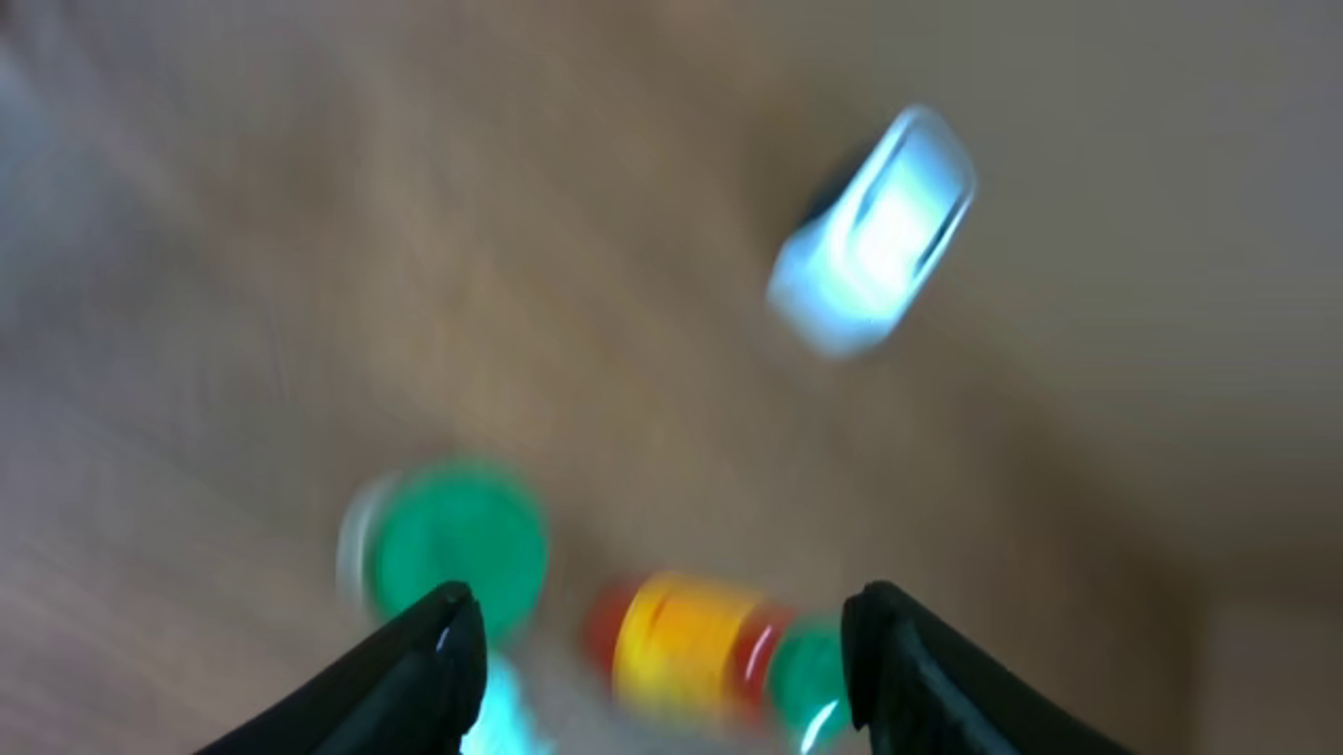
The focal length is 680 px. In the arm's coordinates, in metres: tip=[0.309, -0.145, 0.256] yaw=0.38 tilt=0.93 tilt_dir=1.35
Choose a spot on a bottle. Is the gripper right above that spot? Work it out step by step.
Bottle: at (710, 657)
Where the gripper would land: (310, 578)
Offset right in the picture ≈ 0.142 m
Offset up in the picture ≈ -0.031 m
Picture right, in the arm's axes = (cos(yaw), sin(yaw)) = (cos(0.38), sin(0.38)) = (0.929, 0.371)
Picture up, in the arm's axes = (-sin(yaw), cos(yaw)) = (-0.371, 0.929)
Move = offset right · picture right + offset up · picture up = 0.142 · (0.929, 0.371) + (-0.031) · (-0.371, 0.929) = (0.143, 0.024) m
New position = tip + move = (0.309, -0.145) + (0.143, 0.024) = (0.452, -0.121) m
Distance to move = √(0.143² + 0.024²) = 0.145 m
Lined up (within 0.02 m)? 0.145 ≥ 0.02, so no
